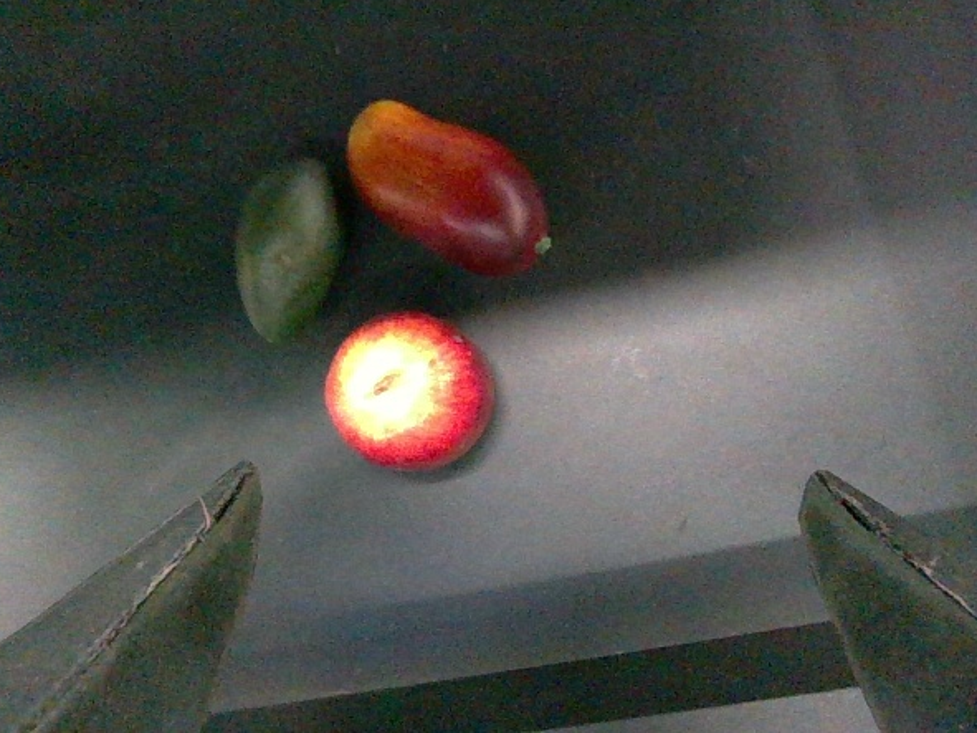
[INFO] gripper advance to level with the apple at column 407, row 384: 16.8 cm
[INFO] the green fruit ahead of fingertips along the tool axis: 23.9 cm
[INFO] the apple at column 407, row 384 sideways correction: Left: 3.9 cm
[INFO] required lateral move for the green fruit: Left
